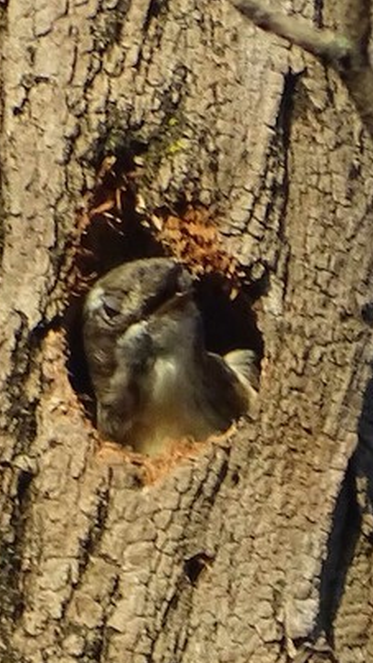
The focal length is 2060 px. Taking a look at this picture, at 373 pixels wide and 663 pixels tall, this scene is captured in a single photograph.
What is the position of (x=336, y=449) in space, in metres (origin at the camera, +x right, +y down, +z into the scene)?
(0.30, 0.24, 4.12)

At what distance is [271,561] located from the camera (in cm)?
405

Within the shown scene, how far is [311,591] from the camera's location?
4041mm

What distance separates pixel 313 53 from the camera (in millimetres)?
2713

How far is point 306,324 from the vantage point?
4.19m

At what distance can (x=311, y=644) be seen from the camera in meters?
4.01

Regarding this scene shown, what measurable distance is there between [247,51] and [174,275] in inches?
24.3

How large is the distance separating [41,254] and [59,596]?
0.71m

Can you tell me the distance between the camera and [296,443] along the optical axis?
4.14m

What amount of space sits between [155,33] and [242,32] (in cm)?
18

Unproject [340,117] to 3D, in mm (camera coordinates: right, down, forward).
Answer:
(321, -444, 4269)

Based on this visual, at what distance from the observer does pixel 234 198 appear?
4.24m

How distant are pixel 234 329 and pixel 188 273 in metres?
0.36

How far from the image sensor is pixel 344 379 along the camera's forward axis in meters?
4.16

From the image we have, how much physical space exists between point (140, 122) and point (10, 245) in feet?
1.22

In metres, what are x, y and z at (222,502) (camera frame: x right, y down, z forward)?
(0.07, 0.34, 4.11)

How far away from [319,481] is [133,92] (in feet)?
2.93

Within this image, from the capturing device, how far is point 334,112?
427 cm
